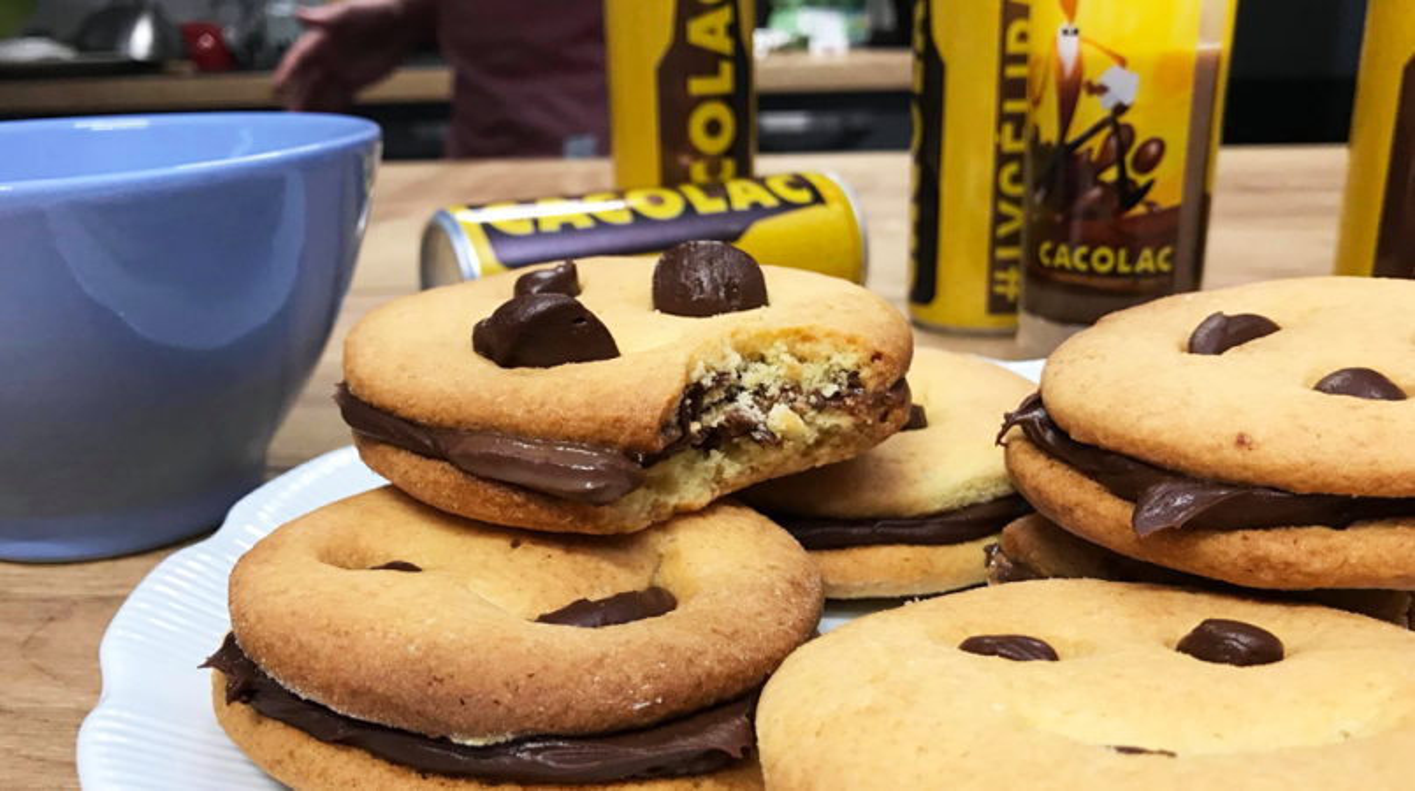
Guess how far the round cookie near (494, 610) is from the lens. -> 22.1 centimetres
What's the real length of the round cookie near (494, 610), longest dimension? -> 7.9 centimetres
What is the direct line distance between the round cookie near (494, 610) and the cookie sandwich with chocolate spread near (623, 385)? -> 3.8 centimetres
